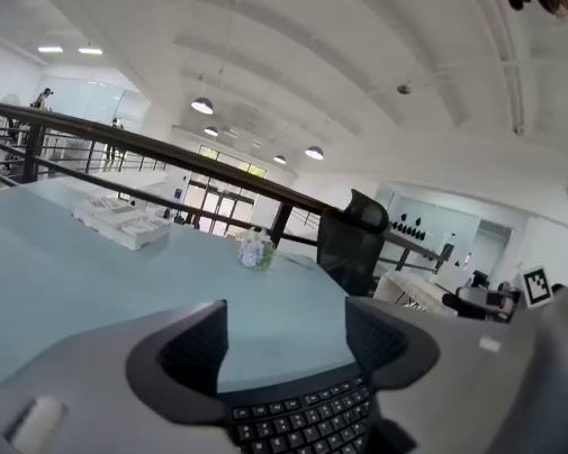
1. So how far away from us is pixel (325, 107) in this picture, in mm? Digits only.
3435
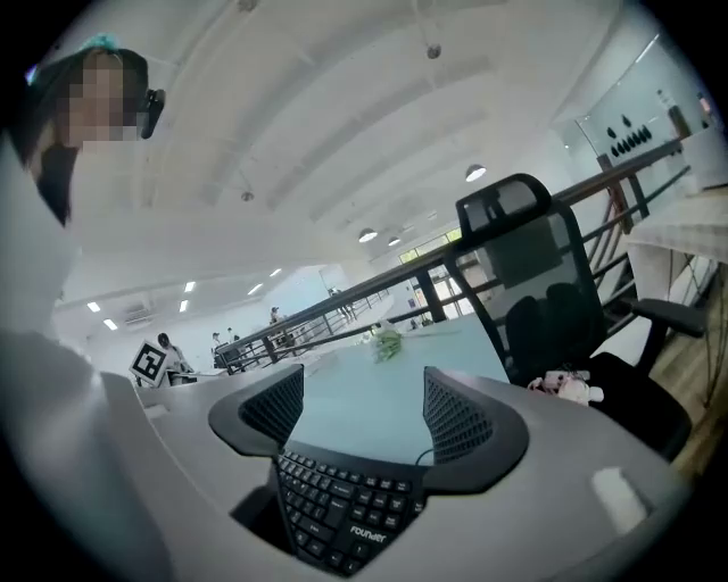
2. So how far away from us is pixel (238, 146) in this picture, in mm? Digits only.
1595
